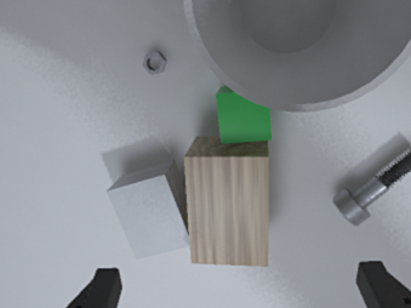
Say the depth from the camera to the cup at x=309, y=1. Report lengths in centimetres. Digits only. 21.4
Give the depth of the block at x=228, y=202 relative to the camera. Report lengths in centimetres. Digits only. 21.7
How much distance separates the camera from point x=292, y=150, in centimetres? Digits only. 24.6
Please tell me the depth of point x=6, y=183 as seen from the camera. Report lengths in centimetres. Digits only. 28.4
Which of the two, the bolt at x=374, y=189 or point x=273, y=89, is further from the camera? bolt at x=374, y=189
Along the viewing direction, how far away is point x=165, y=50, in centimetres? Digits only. 23.7
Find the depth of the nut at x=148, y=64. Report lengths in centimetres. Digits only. 23.8
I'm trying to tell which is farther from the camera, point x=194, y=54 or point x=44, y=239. point x=44, y=239
